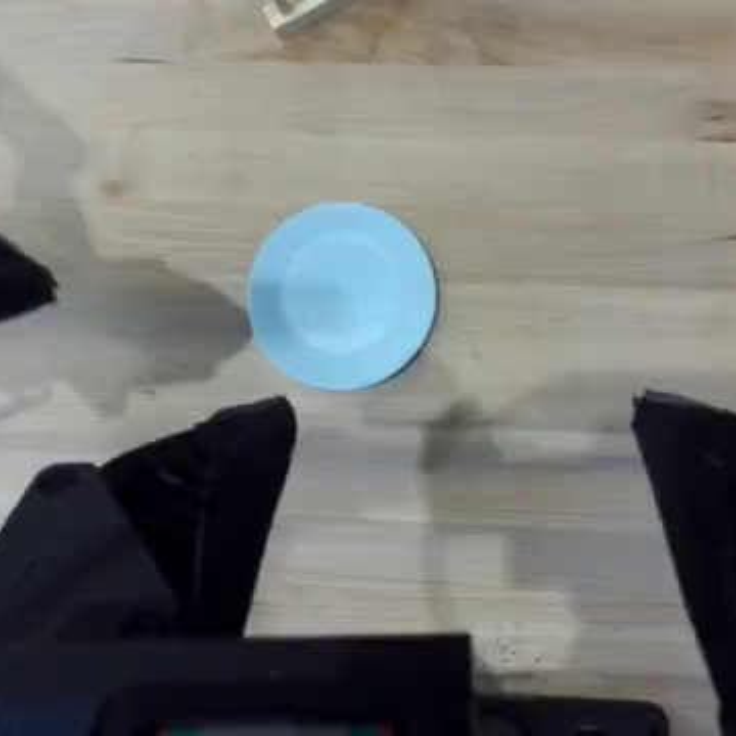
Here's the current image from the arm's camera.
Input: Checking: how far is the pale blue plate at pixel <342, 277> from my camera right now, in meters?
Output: 0.45 m
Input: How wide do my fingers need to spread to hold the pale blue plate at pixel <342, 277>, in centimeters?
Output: 11 cm
